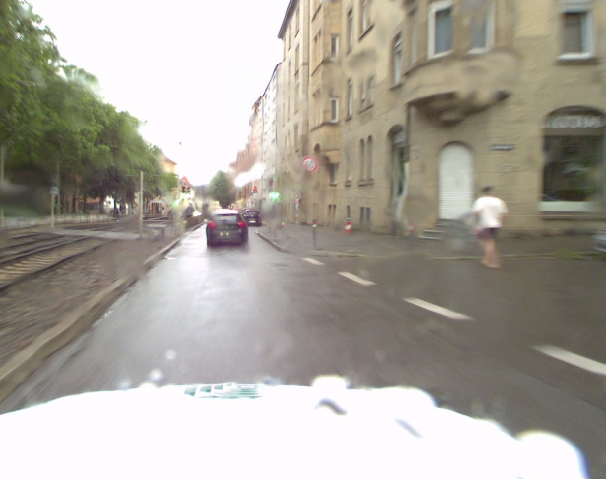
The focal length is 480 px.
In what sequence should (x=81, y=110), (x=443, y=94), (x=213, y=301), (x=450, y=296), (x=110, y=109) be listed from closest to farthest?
(x=213, y=301) → (x=450, y=296) → (x=443, y=94) → (x=81, y=110) → (x=110, y=109)

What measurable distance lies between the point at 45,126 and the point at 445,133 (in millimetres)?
32741

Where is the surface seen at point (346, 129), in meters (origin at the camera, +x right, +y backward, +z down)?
(2.04, -25.35, -5.73)

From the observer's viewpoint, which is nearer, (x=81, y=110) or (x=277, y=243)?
(x=277, y=243)

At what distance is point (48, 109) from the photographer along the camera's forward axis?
4281cm

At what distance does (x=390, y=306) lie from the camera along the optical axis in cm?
759

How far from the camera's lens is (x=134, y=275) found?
9635mm

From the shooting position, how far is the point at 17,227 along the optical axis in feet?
90.6

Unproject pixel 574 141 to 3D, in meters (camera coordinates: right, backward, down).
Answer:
(9.01, -18.10, -3.40)

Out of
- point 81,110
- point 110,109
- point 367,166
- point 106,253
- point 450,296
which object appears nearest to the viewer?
point 450,296

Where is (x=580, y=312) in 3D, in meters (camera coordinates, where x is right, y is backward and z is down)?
(3.49, -7.08, 0.91)

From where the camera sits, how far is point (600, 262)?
37.5ft

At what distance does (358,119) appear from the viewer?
23.0 metres

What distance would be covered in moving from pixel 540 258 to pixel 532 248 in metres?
0.85

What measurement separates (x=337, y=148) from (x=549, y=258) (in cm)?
1570

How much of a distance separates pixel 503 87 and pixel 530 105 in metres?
1.28

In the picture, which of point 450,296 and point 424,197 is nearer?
point 450,296

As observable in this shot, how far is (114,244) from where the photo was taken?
20.2 metres

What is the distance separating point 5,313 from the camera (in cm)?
668

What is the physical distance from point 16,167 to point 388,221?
48.1 meters

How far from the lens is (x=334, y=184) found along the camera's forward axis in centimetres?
2757

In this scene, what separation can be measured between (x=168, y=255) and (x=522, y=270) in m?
9.86

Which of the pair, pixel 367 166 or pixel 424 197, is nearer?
pixel 424 197
